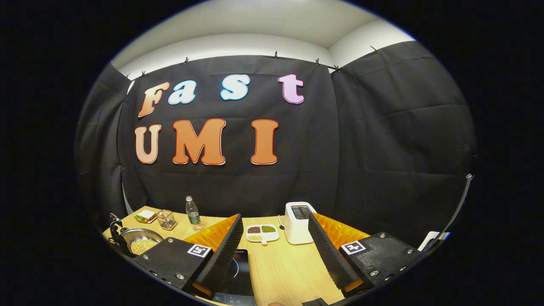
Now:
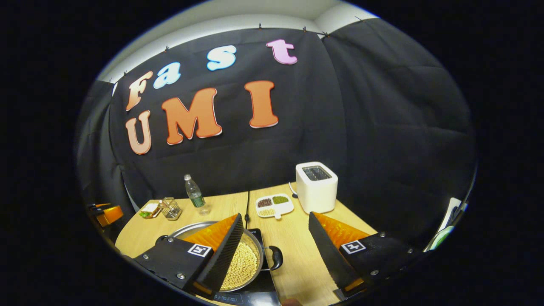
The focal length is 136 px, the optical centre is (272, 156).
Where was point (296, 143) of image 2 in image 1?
[290, 180]
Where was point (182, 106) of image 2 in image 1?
[192, 130]
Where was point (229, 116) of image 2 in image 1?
[234, 149]
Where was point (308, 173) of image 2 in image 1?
[295, 211]
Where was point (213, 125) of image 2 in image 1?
[218, 155]
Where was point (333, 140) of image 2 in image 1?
[326, 179]
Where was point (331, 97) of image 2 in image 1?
[329, 139]
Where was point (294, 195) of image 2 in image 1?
[281, 227]
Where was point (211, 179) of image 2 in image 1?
[208, 203]
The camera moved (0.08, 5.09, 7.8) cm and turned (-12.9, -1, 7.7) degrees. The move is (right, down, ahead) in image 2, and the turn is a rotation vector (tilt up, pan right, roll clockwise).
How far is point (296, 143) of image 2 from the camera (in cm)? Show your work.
In image 1: (290, 180)
Lens distortion: small
Corrected for the turn = (290, 180) rotated by (12.9, 1, -7.7) degrees = (293, 146)
Parallax in x = 293 - 296 = -3 px, too small to triangulate
Depth by eye: about 75.4 cm
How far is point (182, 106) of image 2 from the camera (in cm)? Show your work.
In image 1: (192, 130)
Lens distortion: too large to triangulate
Depth by eye: about 56.7 cm
